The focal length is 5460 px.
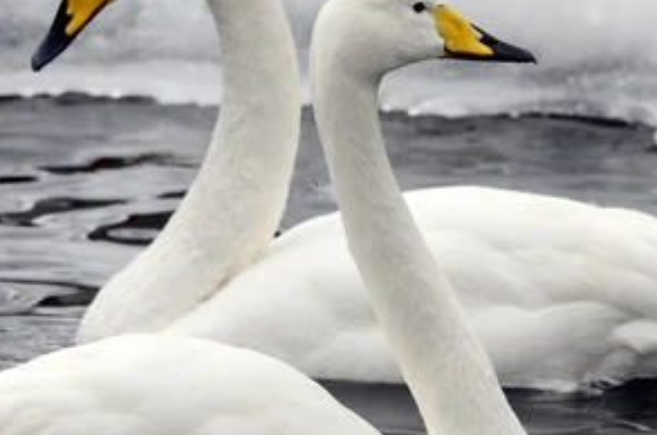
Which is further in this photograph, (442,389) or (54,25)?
(54,25)

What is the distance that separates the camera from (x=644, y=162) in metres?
20.7

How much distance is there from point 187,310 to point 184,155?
500cm

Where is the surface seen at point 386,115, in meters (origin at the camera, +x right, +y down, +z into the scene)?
(0.24, -0.42, 22.63)

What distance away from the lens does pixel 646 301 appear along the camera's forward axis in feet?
51.2

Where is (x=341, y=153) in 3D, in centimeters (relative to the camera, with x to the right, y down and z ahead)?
(3, -16, 1335)

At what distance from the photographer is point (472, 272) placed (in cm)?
1564

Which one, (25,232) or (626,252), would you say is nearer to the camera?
(626,252)

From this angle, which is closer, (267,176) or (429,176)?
(267,176)

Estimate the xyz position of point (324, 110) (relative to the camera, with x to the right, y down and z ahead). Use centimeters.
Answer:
(-1, -26, 1336)

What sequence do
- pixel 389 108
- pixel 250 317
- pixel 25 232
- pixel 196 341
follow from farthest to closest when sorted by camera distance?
pixel 389 108
pixel 25 232
pixel 250 317
pixel 196 341

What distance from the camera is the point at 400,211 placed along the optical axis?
526 inches

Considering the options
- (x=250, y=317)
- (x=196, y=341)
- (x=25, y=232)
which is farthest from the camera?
(x=25, y=232)

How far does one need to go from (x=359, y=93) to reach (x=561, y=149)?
8.04m

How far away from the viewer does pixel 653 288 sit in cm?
1566

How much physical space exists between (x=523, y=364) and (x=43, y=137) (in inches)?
268

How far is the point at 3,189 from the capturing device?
20114mm

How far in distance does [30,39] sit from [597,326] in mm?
8743

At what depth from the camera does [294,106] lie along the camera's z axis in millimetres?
16984

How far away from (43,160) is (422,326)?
26.9ft

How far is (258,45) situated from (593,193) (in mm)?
3092

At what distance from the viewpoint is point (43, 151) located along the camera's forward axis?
21.6 metres

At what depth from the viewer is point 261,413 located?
39.8ft
